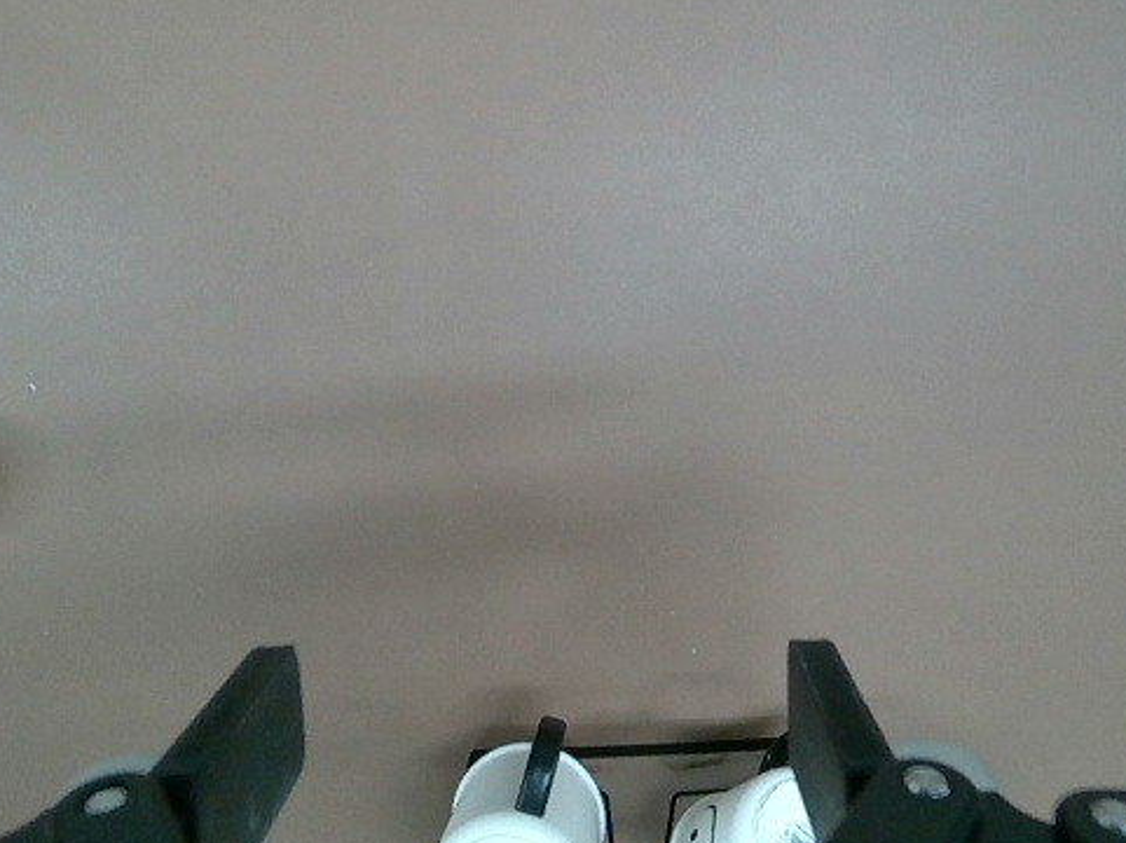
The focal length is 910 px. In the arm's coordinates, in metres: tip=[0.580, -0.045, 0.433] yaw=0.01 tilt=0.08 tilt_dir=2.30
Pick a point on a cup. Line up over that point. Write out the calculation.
Cup: at (523, 834)
Spot straight below the gripper: (618, 390)
Gap right in the image ≈ -0.047 m
Gap up in the image ≈ -0.213 m
Image right, in the arm's axes = (cos(yaw), sin(yaw)) = (cos(0.01), sin(0.01)) = (1.000, 0.010)
Image up, in the arm's axes = (-sin(yaw), cos(yaw)) = (-0.010, 1.000)
Move = gap right · image right + gap up · image up = -0.047 · (1.000, 0.010) + (-0.213) · (-0.010, 1.000) = (-0.045, -0.213) m
Goal = tip + move = (0.580, -0.045) + (-0.045, -0.213) = (0.535, -0.258) m
Distance to move = √((-0.045)² + (-0.213)²) = 0.218 m
Already lined up (within 0.02 m)? 0.218 ≥ 0.02, so no
